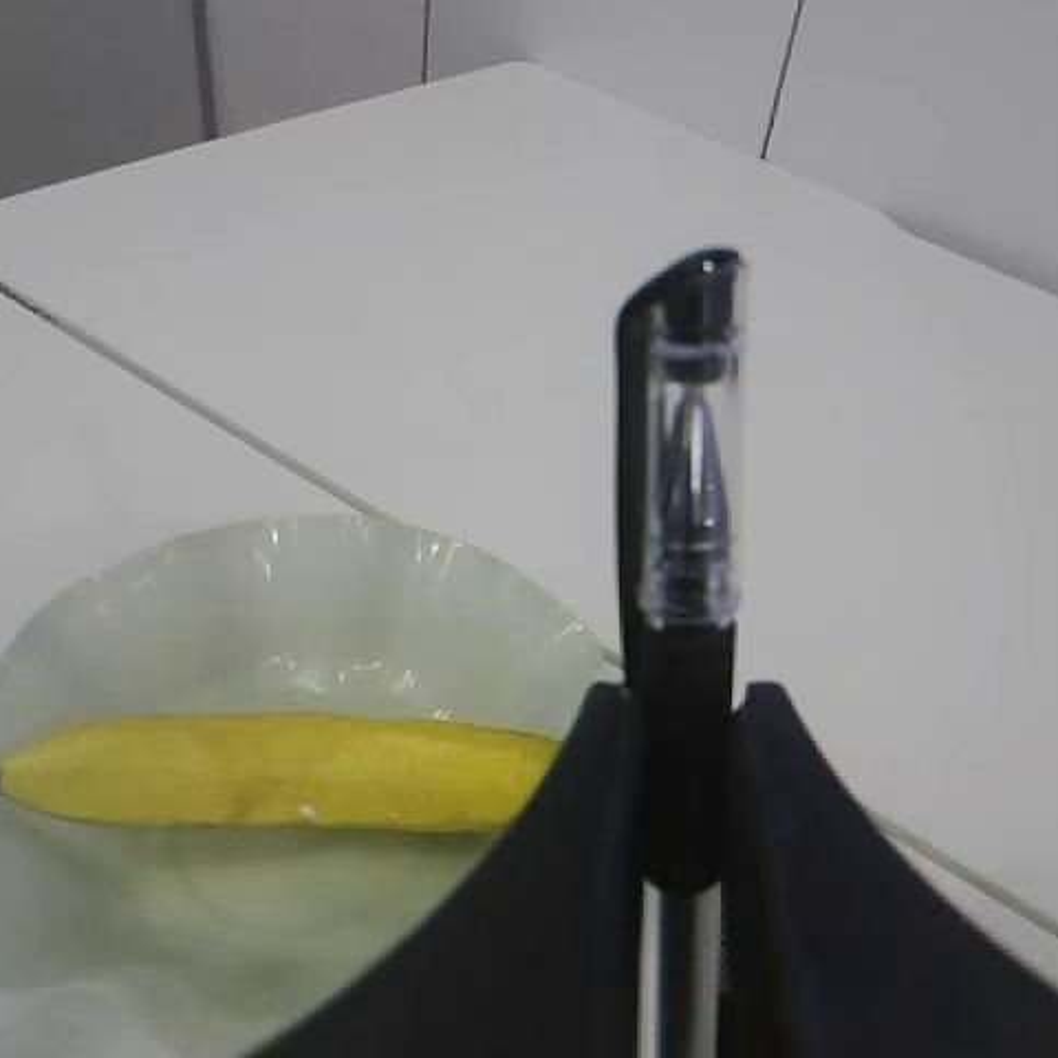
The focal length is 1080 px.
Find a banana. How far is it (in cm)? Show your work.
Location: (267, 770)
Endpoints: (270, 825), (271, 715)
Size in pixels = sqrt((271 - 270)^2 + (825 - 715)^2) = 110 px
Real size: about 3.7 cm
Depth = focal length * real size / size in pixels = 1080 * 3.7 / 110 = 36.3 cm
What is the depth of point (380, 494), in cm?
55.3
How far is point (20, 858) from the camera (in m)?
0.336
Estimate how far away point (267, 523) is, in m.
0.444
